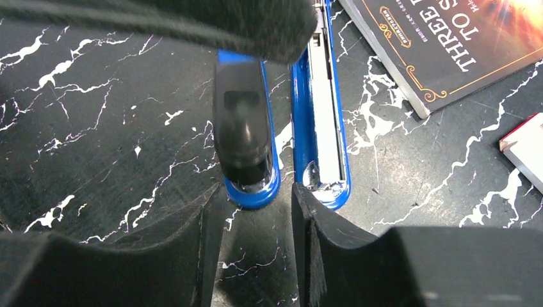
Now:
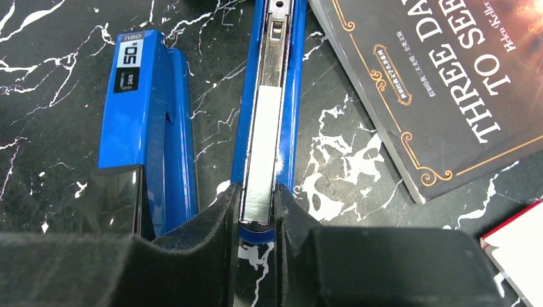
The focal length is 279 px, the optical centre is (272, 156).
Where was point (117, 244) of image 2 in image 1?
on the gripper
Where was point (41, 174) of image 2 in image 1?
[133, 107]
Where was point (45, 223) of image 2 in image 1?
[137, 147]
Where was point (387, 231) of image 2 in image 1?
on the gripper
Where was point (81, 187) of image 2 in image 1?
[170, 116]
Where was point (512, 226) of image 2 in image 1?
[521, 130]
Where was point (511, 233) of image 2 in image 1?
[521, 135]
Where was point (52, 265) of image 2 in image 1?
on the gripper
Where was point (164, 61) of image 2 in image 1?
hidden
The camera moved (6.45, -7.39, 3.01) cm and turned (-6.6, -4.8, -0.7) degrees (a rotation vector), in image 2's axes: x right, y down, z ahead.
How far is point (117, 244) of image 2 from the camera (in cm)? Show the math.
Same point in image 1: it moves with the camera, so can't triangulate
Depth ≈ 3.8 cm
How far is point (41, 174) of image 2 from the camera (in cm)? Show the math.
Same point in image 1: (133, 107)
Lens distortion: small
Corrected for the turn = (133, 107) rotated by (6.6, 4.8, 0.7) degrees = (159, 74)
Shift in x = 159 − 41 = 118 px
Pixels from centre = 159 − 272 = -113 px
Depth = (focal length × move right − pixels from centre × move ahead) / shift = (279 × 6.45 − (-113) × 3.01) / 118 = (1799.55 − (-340.13)) / 118 = 2139.68 / 118 = 18.1 cm
